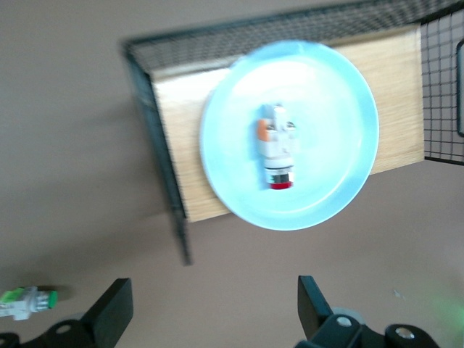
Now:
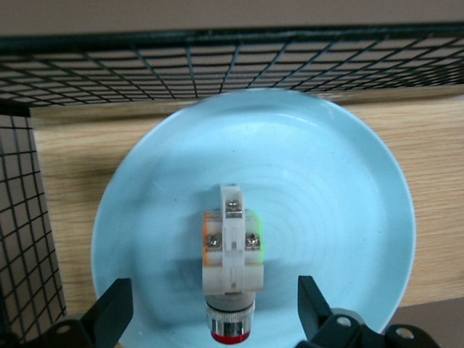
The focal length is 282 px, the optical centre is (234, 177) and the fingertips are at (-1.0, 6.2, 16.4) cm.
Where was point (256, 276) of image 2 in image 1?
[296, 145]
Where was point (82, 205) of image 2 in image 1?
[186, 126]
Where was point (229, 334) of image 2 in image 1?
[283, 182]
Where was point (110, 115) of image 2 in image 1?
[197, 69]
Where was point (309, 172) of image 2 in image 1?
[315, 91]
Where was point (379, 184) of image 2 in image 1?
[355, 94]
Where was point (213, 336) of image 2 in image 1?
[272, 187]
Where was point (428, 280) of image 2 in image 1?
[391, 154]
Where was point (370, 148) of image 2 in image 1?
[348, 71]
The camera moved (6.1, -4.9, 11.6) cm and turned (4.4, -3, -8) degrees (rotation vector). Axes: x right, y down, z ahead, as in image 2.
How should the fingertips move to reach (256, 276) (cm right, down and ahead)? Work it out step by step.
Match in image 1: (296, 145)
Lens distortion: small
With the camera's turn undone = (296, 145) rotated by (-4.4, 3, 8) degrees = (314, 176)
Disparity in y = 176 − 276 = -100 px
Pixels from centre = 176 − 177 = -1 px
Depth = (focal length × move down − pixels from centre × move ahead) ÷ disparity = (282 × (-4.9) − (-1) × 11.6) ÷ (-100) = (-1381.8 − (-11.6)) ÷ (-100) = -1370.2 ÷ (-100) = 13.7 cm
Right of the camera = (x − centre x) × depth ÷ focal length = (256 − 234) × 13.7 ÷ 282 = 1.1 cm
Down from the camera = (y − centre y) × depth ÷ focal length = (276 − 177) × 13.7 ÷ 282 = 4.8 cm
Offset = (right, down, depth) − fingertips = (1.1, 4.8, 13.7) − (-1.0, 6.2, 16.4) = (2.1, -1.4, -2.7) cm
Between the fingers? maybe
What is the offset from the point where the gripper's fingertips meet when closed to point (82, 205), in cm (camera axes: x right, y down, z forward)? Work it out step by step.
Match in image 1: (186, 126)
Lens distortion: small
With the camera's turn undone = (186, 126) rotated by (-4.4, 3, 8) degrees = (207, 143)
Disparity in x = 207 − 82 = 125 px
Pixels from centre = 207 − 234 = -27 px
Depth = (focal length × move right − pixels from centre × move ahead) ÷ disparity = (282 × 6.1 − (-27) × 11.6) ÷ 125 = (1720.2 − (-313.2)) ÷ 125 = 2033.4 ÷ 125 = 16.3 cm
Right of the camera = (x − centre x) × depth ÷ focal length = (82 − 234) × 16.3 ÷ 282 = -8.8 cm
Down from the camera = (y − centre y) × depth ÷ focal length = (205 − 177) × 16.3 ÷ 282 = 1.6 cm
Offset = (right, down, depth) − fingertips = (-8.8, 1.6, 16.3) − (-1.0, 6.2, 16.4) = (-7.8, -4.6, -0.1) cm
Between the fingers? no
